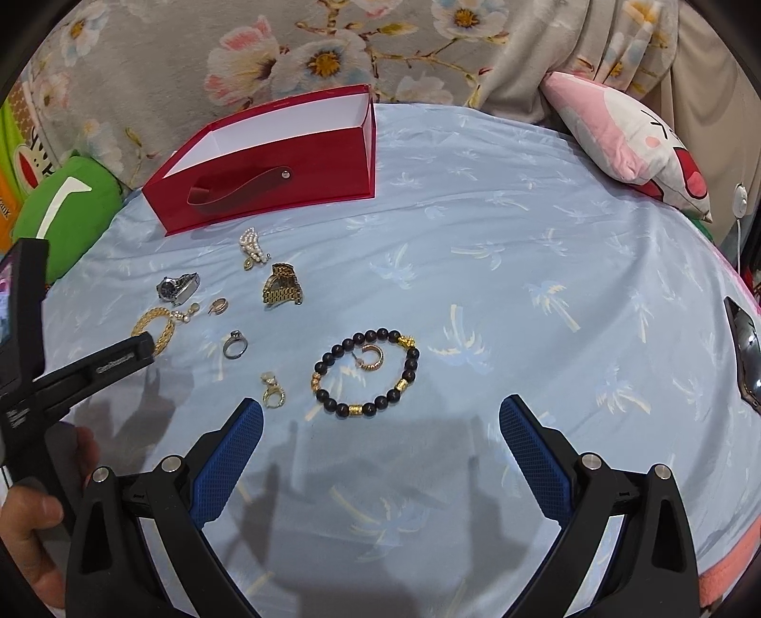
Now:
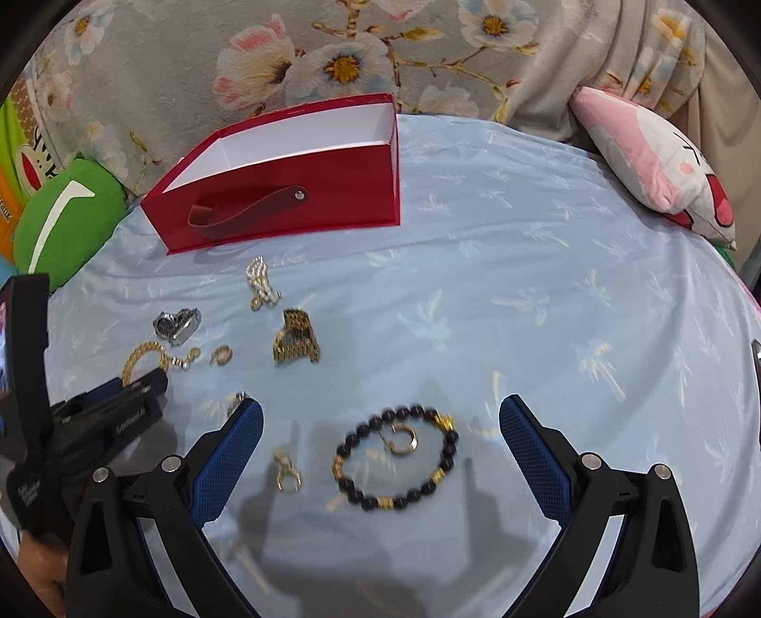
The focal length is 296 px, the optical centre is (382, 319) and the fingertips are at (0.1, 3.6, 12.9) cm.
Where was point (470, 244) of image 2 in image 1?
[435, 209]
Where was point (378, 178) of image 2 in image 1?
[354, 157]
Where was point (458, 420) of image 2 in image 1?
[419, 341]
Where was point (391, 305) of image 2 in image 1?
[364, 257]
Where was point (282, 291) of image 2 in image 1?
[271, 253]
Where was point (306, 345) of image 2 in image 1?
[291, 290]
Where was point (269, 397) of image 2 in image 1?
[260, 332]
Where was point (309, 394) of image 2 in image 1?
[293, 327]
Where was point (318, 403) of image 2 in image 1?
[300, 333]
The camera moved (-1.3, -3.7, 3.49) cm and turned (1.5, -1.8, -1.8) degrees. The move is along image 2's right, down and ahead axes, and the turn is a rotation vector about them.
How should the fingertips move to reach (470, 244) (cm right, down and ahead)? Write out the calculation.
Same point in image 1: (435, 209)
Lens distortion: too large to triangulate
Depth by eye ≈ 26.5 cm
Right of the camera ≈ 8.3 cm
Down from the camera ≈ -7.1 cm
Offset = (right, down, depth) - fingertips = (8.3, -7.1, 26.5) - (0.1, 3.6, 12.9) = (8.2, -10.7, 13.6) cm
Between the fingers? no
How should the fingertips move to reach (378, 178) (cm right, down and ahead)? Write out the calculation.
Same point in image 1: (354, 157)
Lens distortion: too large to triangulate
Depth by eye ≈ 25.5 cm
Right of the camera ≈ -0.4 cm
Down from the camera ≈ -13.3 cm
Offset = (right, down, depth) - fingertips = (-0.4, -13.3, 25.5) - (0.1, 3.6, 12.9) = (-0.5, -16.9, 12.6) cm
Between the fingers? no
